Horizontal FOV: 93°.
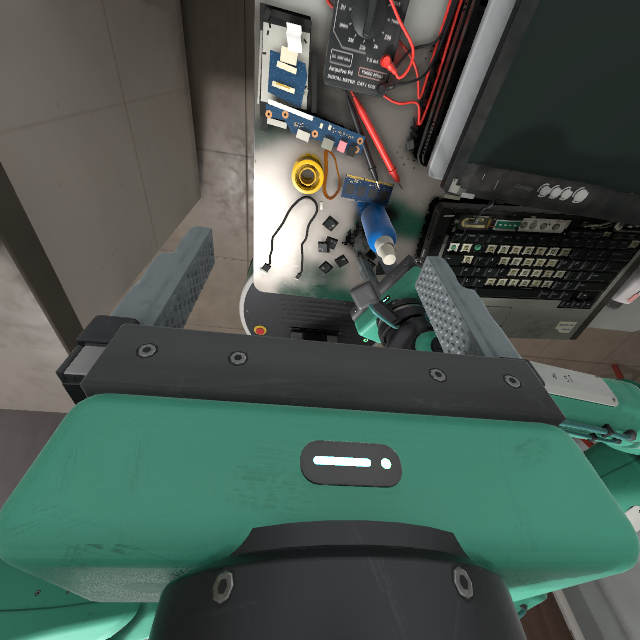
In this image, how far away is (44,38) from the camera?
400 mm

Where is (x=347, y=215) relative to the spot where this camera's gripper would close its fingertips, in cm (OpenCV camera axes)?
(3.9, -11.9, 27.8)

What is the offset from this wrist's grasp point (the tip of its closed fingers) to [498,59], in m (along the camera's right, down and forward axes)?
(0.159, -0.200, 0.108)

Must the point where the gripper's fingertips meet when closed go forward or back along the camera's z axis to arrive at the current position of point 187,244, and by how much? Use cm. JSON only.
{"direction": "back", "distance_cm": 2.9}

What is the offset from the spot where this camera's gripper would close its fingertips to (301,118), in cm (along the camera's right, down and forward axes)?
(-2.2, -20.1, 18.9)

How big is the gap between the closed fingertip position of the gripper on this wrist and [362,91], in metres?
0.268

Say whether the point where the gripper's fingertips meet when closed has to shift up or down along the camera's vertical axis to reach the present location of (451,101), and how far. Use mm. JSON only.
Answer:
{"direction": "up", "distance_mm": 186}

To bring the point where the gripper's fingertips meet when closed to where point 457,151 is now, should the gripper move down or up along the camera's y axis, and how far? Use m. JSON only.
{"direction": "up", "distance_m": 0.146}

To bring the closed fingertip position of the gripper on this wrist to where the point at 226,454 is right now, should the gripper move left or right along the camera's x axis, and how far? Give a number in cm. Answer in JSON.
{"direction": "left", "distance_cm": 1.7}

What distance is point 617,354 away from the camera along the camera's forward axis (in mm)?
1697

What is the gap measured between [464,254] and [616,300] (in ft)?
0.974

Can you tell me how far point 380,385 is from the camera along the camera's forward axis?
0.238 feet

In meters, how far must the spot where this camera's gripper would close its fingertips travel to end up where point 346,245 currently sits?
0.322

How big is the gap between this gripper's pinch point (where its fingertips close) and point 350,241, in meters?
0.320

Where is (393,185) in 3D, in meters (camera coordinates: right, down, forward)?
(0.100, -0.183, 0.412)

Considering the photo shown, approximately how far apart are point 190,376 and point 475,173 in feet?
1.232

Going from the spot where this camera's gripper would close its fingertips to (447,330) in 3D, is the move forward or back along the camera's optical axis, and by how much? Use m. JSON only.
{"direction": "back", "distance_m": 0.029}

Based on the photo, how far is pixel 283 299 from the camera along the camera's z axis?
107.3cm

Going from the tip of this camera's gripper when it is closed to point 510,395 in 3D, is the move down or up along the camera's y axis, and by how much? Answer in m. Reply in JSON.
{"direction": "down", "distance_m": 0.052}

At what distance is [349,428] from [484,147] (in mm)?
368
